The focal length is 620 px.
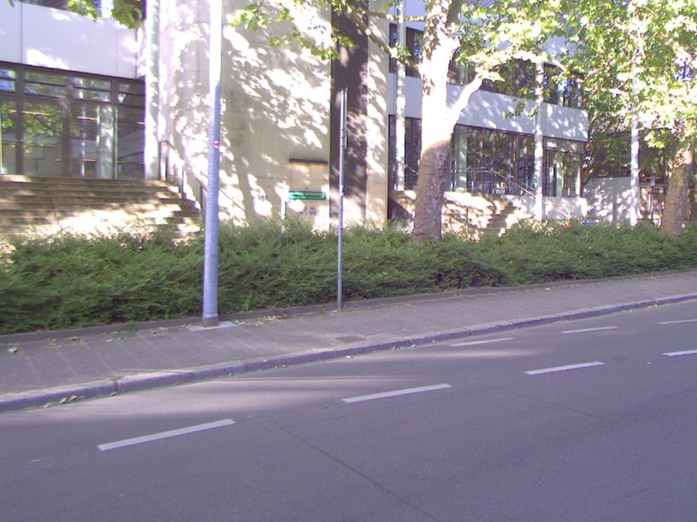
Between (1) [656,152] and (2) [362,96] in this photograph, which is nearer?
(2) [362,96]

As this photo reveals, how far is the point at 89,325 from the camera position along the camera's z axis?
7.80 meters

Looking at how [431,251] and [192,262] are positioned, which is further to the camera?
[431,251]

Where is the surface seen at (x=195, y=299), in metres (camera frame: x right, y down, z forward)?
(-1.98, 0.48, 8.52)

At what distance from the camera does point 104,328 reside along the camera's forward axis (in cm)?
782

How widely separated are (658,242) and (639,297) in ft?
16.0

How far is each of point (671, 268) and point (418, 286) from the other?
830 centimetres

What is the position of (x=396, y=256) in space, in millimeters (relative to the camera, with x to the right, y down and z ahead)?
(841, -72, 10738)

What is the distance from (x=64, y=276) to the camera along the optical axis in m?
8.15

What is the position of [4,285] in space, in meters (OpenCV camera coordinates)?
(-3.79, 0.24, 7.45)

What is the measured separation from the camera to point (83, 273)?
835cm

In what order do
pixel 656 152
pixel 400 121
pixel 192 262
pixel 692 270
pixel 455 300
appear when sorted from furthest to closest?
pixel 656 152 > pixel 400 121 > pixel 692 270 > pixel 455 300 > pixel 192 262

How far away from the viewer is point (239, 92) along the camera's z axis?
1695 cm

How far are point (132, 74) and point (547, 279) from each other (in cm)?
1463

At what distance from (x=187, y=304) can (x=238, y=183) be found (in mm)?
9094

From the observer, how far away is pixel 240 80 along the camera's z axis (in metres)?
16.9

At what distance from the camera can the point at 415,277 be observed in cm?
1050

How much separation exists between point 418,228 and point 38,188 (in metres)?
8.93

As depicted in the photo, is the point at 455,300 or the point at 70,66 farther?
the point at 70,66

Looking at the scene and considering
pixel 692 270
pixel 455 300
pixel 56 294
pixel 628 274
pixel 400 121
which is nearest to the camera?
pixel 56 294

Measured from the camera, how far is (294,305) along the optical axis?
363 inches

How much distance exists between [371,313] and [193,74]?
10.6 meters

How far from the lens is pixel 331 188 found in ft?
61.4
